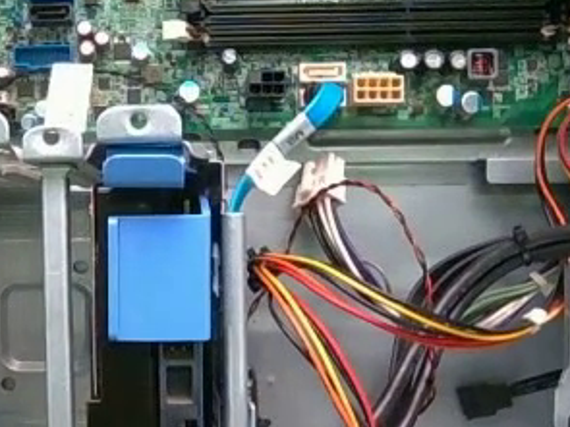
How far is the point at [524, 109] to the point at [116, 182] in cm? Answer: 20.7
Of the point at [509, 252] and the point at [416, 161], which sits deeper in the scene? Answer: point at [416, 161]
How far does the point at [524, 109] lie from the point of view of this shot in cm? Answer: 31.2
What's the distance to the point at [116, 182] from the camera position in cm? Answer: 14.9
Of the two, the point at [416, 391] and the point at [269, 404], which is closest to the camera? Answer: point at [416, 391]
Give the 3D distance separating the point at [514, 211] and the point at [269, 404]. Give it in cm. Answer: 12.5
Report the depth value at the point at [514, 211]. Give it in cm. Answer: 32.4
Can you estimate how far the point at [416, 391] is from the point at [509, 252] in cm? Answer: 5.7
